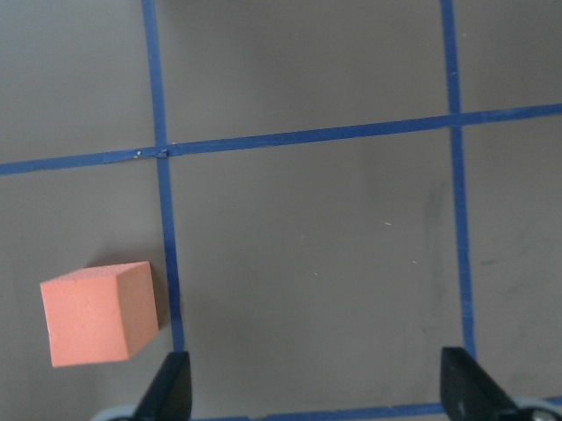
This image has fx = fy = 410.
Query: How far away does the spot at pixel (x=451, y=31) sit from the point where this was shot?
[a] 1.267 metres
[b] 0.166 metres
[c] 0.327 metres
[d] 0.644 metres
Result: [c]
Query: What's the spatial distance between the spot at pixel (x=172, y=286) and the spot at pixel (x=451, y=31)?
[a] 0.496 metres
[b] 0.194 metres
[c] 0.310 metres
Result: [c]
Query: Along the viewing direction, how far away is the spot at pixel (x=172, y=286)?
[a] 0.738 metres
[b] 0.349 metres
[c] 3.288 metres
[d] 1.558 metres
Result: [b]
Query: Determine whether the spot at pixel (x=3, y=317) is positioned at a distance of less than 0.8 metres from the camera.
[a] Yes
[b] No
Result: [a]
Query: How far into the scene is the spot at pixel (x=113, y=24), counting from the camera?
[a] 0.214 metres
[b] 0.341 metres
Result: [b]
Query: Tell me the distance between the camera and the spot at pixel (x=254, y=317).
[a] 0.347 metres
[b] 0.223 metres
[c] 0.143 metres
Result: [a]
